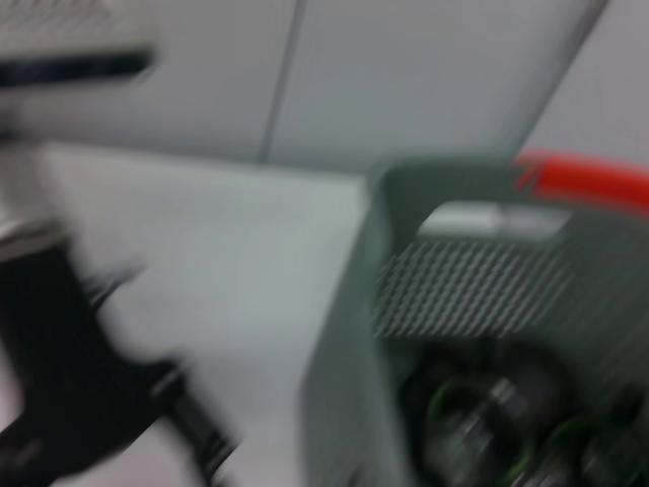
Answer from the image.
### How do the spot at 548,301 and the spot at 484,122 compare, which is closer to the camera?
the spot at 548,301

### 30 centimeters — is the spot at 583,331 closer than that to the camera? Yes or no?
no

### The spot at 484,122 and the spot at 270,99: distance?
around 22.8 centimeters

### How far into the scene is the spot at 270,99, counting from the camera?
around 59.0 centimeters

